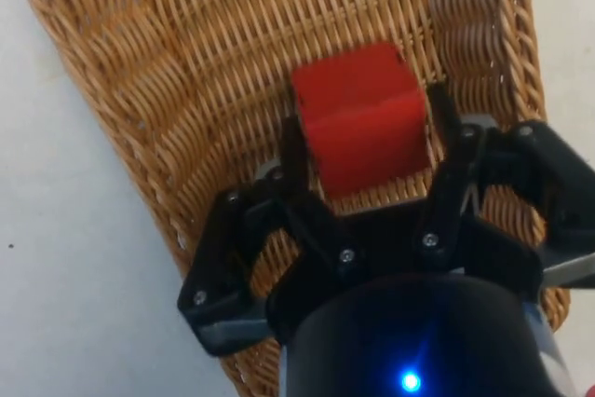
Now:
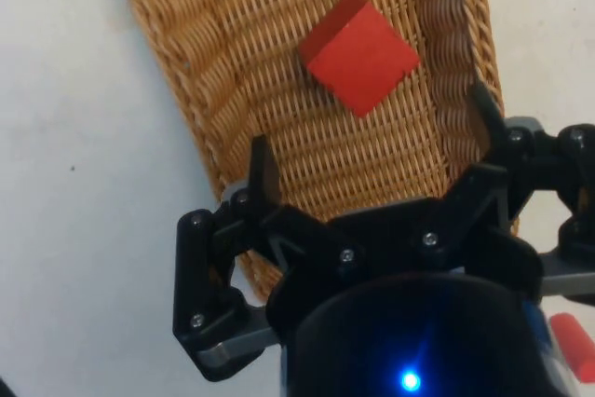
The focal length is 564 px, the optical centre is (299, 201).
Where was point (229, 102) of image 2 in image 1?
[201, 163]
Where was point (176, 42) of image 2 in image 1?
[125, 98]
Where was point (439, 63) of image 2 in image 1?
[465, 107]
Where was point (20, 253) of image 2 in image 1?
out of view
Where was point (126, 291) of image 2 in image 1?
[87, 381]
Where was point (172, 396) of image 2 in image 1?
out of view
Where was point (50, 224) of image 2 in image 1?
out of view
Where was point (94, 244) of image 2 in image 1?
[44, 330]
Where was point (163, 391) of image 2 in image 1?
out of view
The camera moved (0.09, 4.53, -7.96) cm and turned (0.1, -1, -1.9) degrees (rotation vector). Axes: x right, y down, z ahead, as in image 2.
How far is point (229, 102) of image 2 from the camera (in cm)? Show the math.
In image 1: (201, 163)
Lens distortion: small
With the camera's turn undone = (201, 163) rotated by (-0.1, 1, 1.9) degrees = (212, 161)
Parallax in y = 161 - 102 = 59 px
Pixels from centre = 161 - 201 = -40 px
Depth = (focal length * move down - pixels from centre * move ahead) / parallax = (564 * 4.53 - (-40) * (-7.96)) / 59 = (2554.92 - 318.4) / 59 = 2236.52 / 59 = 37.9 cm
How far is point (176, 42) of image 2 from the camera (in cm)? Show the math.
In image 1: (125, 98)
Lens distortion: small
With the camera's turn undone = (125, 98) rotated by (-0.1, 1, 1.9) degrees = (139, 94)
Parallax in y = 94 - 42 = 52 px
Pixels from centre = 94 - 201 = -107 px
Depth = (focal length * move down - pixels from centre * move ahead) / parallax = (564 * 4.53 - (-107) * (-7.96)) / 52 = (2554.92 - 851.72) / 52 = 1703.2 / 52 = 32.8 cm
